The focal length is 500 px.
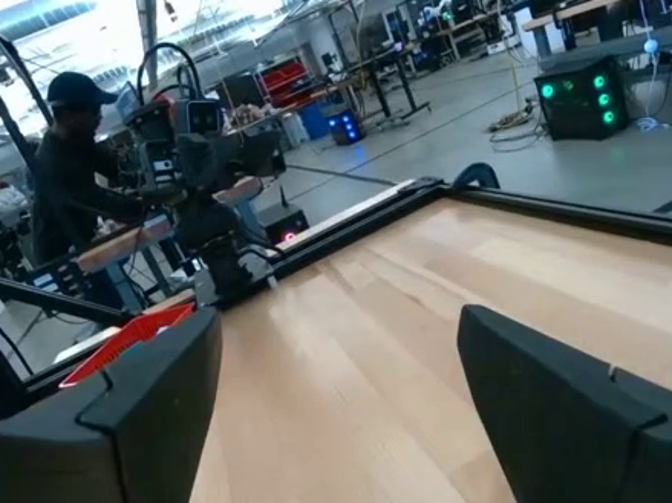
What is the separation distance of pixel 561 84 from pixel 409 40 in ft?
7.87

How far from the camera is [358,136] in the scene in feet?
18.53

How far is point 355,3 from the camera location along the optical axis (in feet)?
17.29

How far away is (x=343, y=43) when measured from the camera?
209.83 inches

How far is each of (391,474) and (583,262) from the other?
28.6 cm

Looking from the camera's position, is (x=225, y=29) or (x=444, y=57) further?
(x=444, y=57)

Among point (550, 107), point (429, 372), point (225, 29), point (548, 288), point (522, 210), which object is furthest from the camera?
point (225, 29)

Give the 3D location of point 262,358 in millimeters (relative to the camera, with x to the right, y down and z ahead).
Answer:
(-84, 121, 561)

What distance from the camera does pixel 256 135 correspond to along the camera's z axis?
1.869 ft

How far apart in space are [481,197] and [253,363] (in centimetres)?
40.0

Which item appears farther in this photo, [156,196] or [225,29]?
[225,29]

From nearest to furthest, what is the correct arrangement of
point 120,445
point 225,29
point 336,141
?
point 120,445, point 225,29, point 336,141

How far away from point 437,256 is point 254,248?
1.069ft

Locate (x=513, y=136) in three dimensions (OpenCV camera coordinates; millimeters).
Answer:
(1467, -956, 4234)

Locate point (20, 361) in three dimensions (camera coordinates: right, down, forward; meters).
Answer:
(-0.501, 0.175, 0.755)

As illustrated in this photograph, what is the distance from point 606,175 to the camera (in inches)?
111.46

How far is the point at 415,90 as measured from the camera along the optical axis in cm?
614.1

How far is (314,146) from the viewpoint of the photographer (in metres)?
5.78

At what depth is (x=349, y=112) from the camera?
216.16 inches

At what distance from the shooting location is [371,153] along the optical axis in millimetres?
5058

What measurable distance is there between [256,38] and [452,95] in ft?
7.57

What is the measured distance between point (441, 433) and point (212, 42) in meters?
5.23
